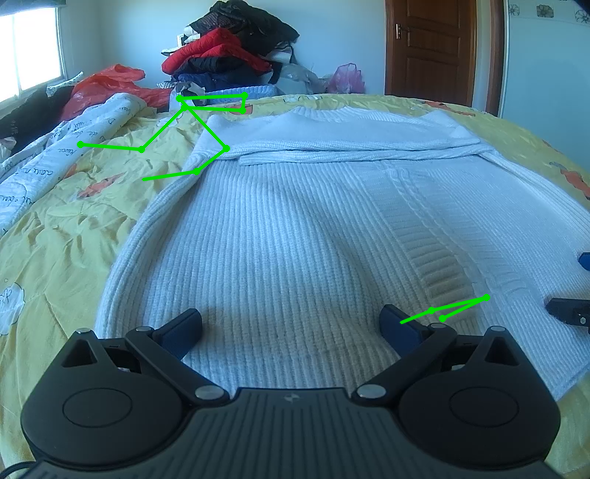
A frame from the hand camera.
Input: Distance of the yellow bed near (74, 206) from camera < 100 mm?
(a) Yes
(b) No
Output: (b)
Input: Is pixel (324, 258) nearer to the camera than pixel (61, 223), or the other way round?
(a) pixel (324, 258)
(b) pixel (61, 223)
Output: (a)
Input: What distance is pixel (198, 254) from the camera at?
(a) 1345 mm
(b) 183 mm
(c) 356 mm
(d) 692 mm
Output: (b)
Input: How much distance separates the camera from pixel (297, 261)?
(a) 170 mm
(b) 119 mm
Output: (a)
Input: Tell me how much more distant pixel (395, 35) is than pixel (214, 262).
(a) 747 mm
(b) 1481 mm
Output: (b)
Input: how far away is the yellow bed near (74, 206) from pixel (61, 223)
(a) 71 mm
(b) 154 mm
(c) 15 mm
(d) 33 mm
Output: (d)
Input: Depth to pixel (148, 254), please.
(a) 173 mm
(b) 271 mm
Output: (a)
